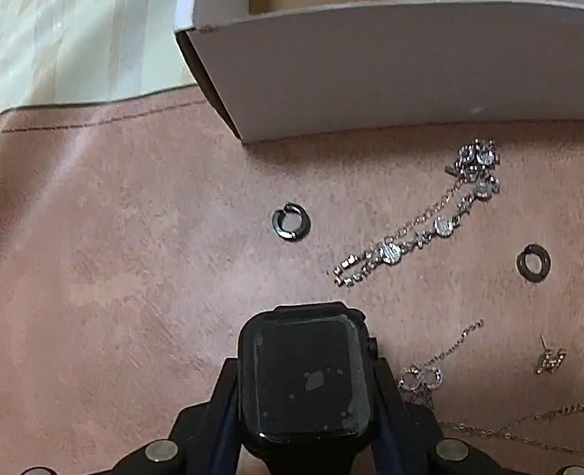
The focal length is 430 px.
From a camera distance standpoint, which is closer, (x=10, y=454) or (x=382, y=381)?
(x=382, y=381)

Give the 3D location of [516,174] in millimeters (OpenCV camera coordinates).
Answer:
(89, -26, 153)

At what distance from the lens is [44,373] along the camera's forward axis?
6.18 inches

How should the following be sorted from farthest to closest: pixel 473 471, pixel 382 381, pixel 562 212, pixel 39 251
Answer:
1. pixel 39 251
2. pixel 562 212
3. pixel 382 381
4. pixel 473 471

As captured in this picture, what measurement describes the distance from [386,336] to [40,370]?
0.481 feet

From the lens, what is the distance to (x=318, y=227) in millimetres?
158

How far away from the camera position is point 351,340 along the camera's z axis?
0.101 meters

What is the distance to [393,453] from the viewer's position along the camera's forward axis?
0.079 m

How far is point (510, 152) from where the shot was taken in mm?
155

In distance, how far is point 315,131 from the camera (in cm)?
16.8

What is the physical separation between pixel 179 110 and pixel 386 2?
111 mm

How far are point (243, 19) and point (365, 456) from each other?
0.471 feet

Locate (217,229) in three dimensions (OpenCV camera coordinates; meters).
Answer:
(-0.029, -0.003, 0.163)

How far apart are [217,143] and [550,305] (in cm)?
14.8

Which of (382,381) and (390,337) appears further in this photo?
(390,337)

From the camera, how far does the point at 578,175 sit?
148 mm

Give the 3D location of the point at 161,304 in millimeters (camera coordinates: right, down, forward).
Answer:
(-50, 25, 158)

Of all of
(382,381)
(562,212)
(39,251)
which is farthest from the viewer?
(39,251)

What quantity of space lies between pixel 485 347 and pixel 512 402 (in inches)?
0.92

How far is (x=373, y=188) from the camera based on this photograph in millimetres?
159

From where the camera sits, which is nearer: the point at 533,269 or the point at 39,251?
the point at 533,269

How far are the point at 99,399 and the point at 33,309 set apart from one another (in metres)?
0.053

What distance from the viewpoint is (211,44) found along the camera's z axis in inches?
4.58
